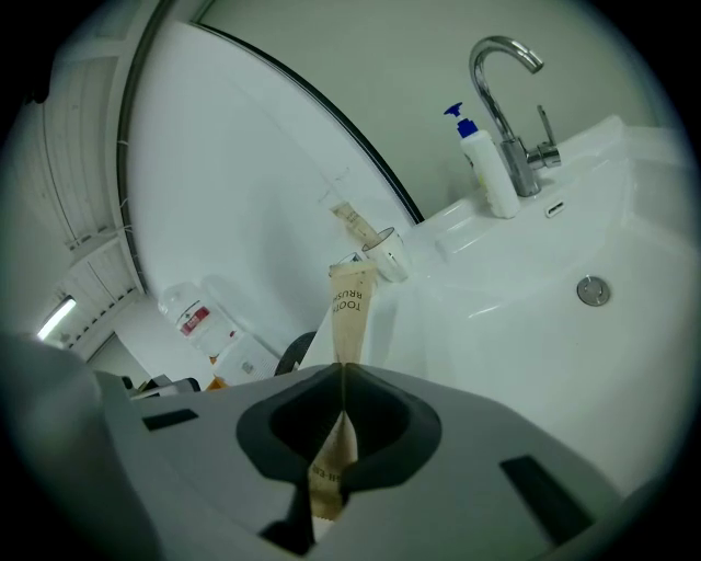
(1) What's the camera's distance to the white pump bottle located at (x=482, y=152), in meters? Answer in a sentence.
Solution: The picture puts the white pump bottle located at (x=482, y=152) at a depth of 0.172 m.
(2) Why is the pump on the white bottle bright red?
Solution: It's blue, not red.
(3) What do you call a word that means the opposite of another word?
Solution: It is called an antonym.
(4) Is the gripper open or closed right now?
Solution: The gripper is closed on a thin packet.
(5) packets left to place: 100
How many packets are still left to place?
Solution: There are 100 packets left to place.
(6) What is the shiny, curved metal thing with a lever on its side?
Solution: It is a faucet.
